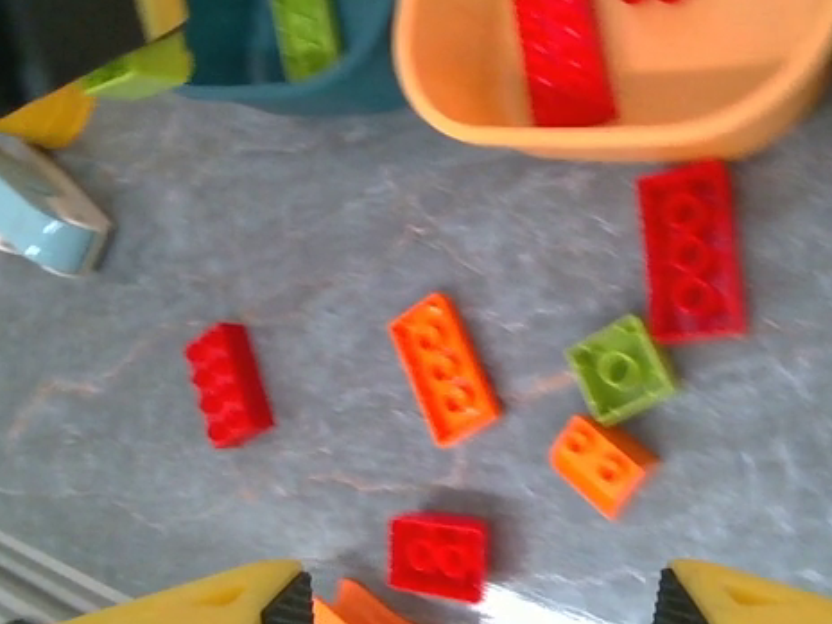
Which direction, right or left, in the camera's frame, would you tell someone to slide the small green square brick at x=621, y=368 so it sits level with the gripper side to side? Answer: Left
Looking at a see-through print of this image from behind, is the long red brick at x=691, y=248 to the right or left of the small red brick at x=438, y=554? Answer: Left
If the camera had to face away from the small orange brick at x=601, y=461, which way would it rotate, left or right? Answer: Left
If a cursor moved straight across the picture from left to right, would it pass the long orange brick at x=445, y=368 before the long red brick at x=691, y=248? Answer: Yes
